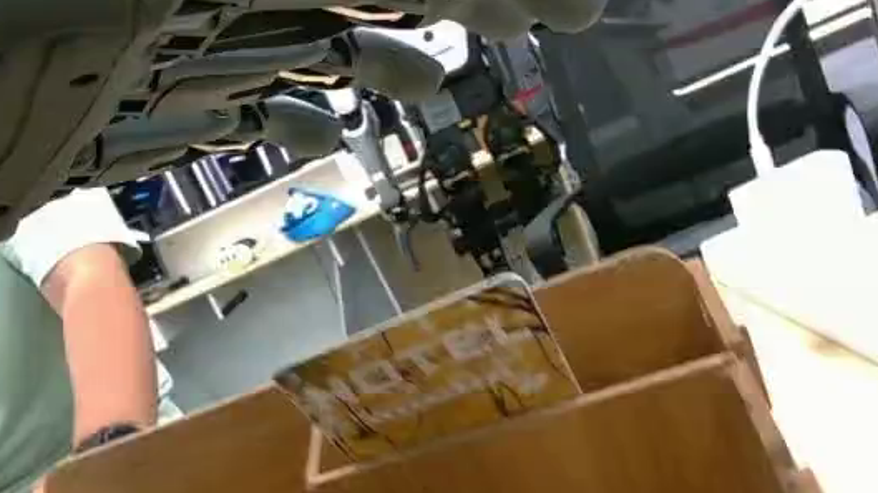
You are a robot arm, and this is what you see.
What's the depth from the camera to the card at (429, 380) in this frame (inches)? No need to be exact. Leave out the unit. 6
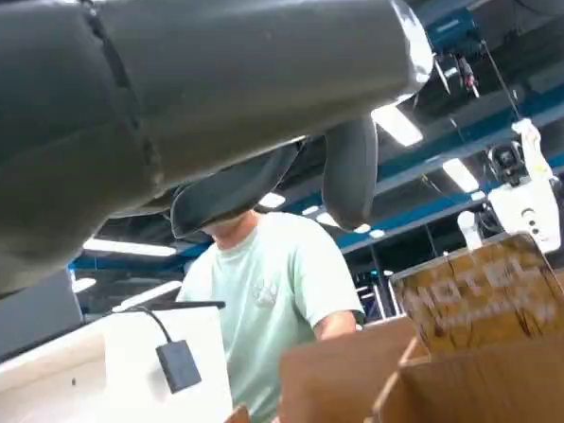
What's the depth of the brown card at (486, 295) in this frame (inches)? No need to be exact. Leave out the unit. 6
